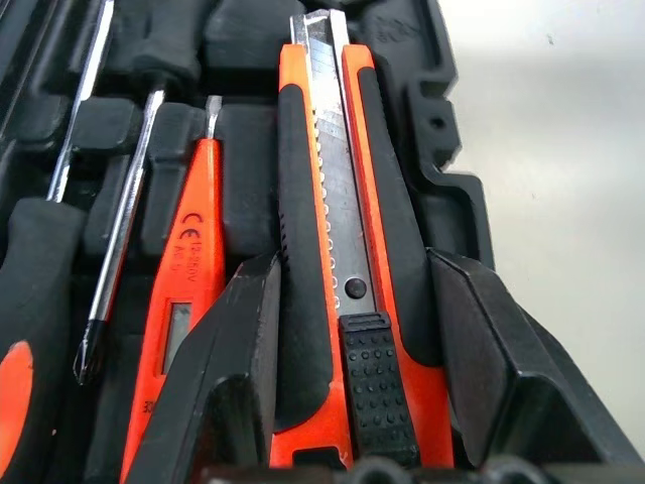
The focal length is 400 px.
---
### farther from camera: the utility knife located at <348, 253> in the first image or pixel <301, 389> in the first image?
The utility knife located at <348, 253> in the first image

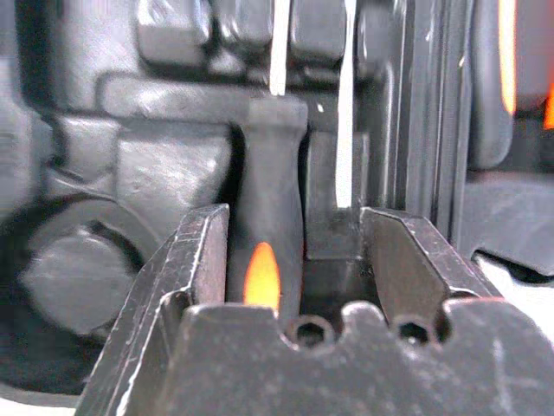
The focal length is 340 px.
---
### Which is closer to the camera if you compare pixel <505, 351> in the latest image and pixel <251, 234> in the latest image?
Pixel <505, 351> in the latest image

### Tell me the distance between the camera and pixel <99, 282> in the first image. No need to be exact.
102 mm

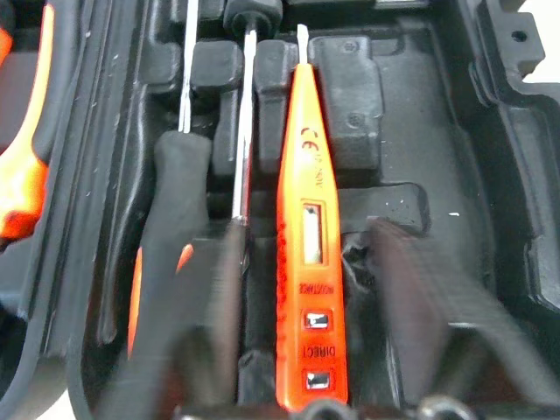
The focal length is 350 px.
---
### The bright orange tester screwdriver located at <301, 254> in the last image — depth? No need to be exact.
97 mm

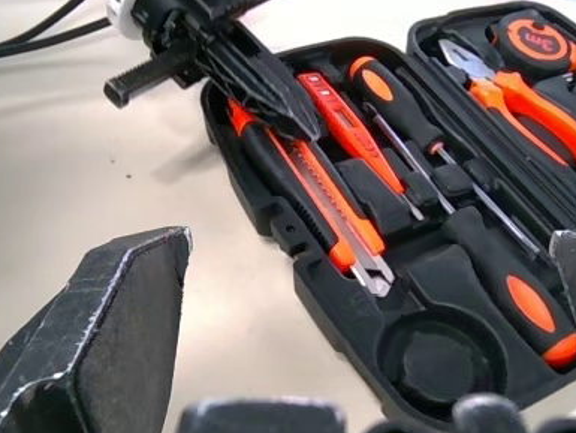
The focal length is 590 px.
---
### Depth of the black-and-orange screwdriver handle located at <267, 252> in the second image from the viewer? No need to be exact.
109 mm

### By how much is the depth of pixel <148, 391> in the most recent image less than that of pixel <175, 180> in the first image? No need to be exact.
36 mm

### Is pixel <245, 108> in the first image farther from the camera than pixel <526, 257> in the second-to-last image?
Yes

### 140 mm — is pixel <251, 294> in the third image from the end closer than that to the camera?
Yes

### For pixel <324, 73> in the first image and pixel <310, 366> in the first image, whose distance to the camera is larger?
Pixel <324, 73> in the first image

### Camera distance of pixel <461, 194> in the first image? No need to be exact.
113 mm

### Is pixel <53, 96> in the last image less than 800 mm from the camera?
Yes

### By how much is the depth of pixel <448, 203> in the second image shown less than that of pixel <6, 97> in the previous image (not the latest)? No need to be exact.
26 mm

